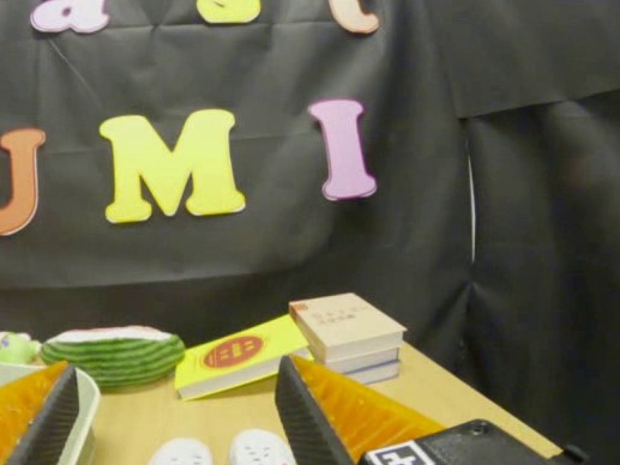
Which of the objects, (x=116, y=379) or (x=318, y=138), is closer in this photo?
(x=116, y=379)

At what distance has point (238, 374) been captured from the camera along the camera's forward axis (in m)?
0.673

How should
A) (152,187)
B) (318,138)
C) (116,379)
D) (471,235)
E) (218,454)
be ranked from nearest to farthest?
(218,454)
(116,379)
(152,187)
(318,138)
(471,235)

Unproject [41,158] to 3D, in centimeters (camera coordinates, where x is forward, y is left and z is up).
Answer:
(77.0, 65.2, 21.2)

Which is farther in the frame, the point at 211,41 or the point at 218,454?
the point at 211,41

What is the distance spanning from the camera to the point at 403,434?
98mm

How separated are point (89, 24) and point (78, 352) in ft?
3.144

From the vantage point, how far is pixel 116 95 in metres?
0.826

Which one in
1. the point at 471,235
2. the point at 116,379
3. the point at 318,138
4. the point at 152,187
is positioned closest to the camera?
the point at 116,379

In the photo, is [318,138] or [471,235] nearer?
[318,138]

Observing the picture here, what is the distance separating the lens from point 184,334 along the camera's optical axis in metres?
0.933

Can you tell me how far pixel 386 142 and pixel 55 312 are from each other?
1063mm

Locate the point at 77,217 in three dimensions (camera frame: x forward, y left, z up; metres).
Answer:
(0.817, 0.560, 0.038)

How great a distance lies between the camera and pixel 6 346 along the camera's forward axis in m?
0.575

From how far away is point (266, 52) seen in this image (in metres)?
0.959

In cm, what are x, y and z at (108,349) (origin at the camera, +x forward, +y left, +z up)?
(62.5, 36.0, -26.3)

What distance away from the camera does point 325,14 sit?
3.310 feet

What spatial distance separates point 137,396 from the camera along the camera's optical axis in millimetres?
664

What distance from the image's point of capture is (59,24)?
0.740m

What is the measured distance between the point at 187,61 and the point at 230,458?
3.303 ft

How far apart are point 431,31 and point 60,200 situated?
1323 mm

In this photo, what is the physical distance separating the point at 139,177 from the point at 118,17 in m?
0.538

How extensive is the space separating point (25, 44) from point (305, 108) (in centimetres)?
81.2
